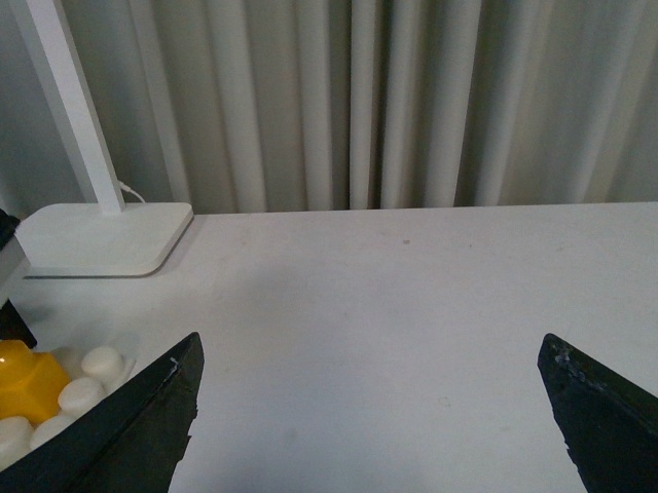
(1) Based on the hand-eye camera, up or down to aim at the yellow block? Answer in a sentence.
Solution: In the wrist camera image, pointing straight at the yellow block requires the gripper to move down.
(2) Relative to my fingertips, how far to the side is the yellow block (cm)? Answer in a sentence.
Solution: The left-right offset of the yellow block with respect to the end effector is 20 centimeters left.
